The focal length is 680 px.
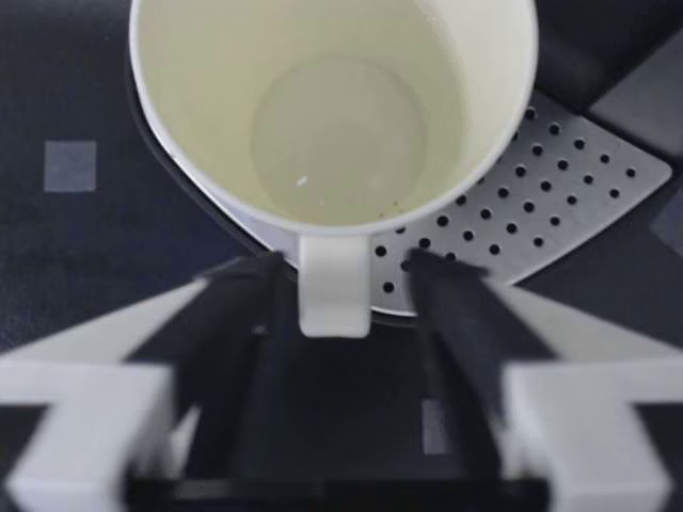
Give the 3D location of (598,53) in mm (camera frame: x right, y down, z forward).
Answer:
(71, -58, 187)

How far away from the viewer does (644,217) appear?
0.247 m

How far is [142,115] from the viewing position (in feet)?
0.824

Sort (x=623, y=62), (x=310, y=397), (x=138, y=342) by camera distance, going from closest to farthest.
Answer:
(x=138, y=342), (x=623, y=62), (x=310, y=397)

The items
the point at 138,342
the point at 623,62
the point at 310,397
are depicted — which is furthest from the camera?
the point at 310,397

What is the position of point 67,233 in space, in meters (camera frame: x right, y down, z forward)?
(-0.099, -0.012, 0.248)

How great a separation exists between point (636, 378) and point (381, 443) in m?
0.187

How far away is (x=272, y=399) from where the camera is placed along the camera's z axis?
0.804 ft

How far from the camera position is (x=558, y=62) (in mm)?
201

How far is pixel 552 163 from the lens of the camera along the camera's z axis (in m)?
0.215

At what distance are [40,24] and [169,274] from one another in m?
0.106

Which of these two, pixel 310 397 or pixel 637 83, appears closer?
pixel 637 83

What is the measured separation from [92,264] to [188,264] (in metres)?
0.035

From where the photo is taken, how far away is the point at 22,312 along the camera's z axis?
24.6 centimetres

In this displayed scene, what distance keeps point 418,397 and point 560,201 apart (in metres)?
0.085

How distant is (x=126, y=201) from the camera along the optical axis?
249mm

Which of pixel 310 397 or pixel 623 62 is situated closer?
pixel 623 62

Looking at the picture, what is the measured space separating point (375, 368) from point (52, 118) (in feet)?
0.492

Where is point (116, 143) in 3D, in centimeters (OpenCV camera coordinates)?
(-8.2, -4.5, 25.0)

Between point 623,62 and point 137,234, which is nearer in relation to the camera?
point 623,62

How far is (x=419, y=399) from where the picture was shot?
24.5cm

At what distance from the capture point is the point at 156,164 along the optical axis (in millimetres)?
250

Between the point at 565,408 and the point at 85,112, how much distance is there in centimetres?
23.2
